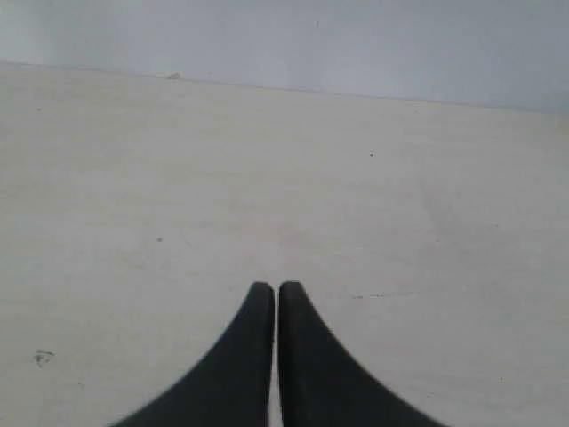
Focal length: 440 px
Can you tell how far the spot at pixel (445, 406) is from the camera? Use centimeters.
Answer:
27.4
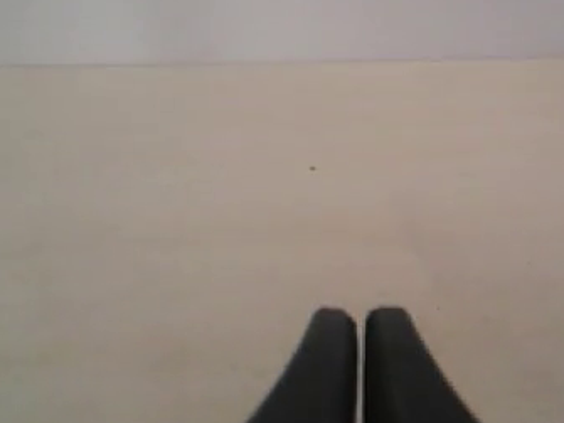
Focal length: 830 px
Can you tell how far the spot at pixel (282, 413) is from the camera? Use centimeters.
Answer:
8.8
